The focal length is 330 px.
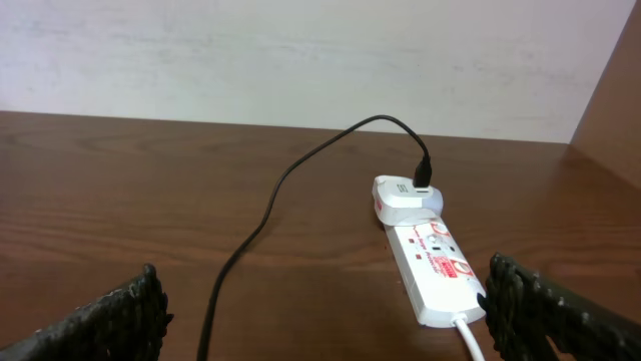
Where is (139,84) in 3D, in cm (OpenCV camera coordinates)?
(-31.0, -16.4, 56.3)

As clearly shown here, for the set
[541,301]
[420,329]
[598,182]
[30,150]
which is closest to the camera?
[541,301]

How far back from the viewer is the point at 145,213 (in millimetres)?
371

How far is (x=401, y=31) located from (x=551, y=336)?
55.4 centimetres

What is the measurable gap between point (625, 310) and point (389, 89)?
0.435m

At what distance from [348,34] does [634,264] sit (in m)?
0.487

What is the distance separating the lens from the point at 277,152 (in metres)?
0.525

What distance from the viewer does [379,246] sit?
1.159 feet

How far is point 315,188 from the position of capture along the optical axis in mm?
445

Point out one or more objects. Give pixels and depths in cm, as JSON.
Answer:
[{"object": "wooden side panel", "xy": [611, 90], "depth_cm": 56.1}, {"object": "strip", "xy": [433, 262], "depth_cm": 30.1}]

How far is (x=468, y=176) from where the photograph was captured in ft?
1.655

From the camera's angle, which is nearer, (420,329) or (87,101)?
(420,329)

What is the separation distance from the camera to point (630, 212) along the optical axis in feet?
1.491

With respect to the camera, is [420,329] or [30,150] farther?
[30,150]

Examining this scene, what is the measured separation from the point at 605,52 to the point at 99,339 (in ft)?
2.605

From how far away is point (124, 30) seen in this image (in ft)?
1.703

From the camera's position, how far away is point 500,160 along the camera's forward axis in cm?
56.4

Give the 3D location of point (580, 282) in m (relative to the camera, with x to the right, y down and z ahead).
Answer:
(0.270, 0.106, 0.330)
